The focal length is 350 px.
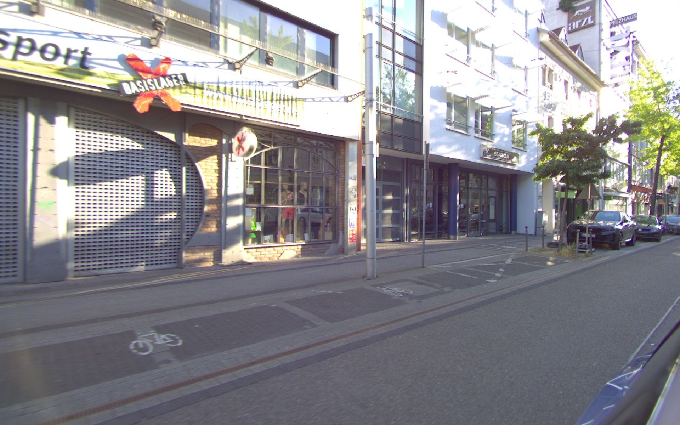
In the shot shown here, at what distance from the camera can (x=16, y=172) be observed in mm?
6638

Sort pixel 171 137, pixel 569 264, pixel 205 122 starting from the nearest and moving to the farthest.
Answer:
pixel 171 137
pixel 205 122
pixel 569 264

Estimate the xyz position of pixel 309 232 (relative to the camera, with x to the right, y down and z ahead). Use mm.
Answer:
(-793, 704, 10788)

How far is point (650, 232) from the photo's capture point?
20056 mm

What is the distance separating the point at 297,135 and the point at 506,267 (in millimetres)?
7105

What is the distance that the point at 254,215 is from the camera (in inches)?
392

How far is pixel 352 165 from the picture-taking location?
37.2 ft

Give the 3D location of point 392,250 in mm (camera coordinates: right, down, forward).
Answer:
(1976, 1387, 12084)

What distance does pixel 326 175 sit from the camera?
1195 centimetres

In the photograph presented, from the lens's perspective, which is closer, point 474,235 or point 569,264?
point 569,264

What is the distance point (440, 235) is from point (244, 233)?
443 inches

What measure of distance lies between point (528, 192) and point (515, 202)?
1.11 meters

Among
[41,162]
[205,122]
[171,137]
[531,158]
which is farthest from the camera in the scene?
[531,158]

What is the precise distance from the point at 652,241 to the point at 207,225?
22.1m

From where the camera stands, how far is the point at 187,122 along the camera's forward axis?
8441mm

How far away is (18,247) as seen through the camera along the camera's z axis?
263 inches

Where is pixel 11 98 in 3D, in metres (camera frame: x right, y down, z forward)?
(-6.10, -2.00, 6.63)

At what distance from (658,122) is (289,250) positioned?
27489mm

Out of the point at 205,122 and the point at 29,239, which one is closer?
the point at 29,239

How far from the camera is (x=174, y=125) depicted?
27.2 feet

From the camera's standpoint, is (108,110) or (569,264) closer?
(108,110)

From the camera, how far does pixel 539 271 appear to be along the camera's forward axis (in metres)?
9.01

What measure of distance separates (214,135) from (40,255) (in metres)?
4.29
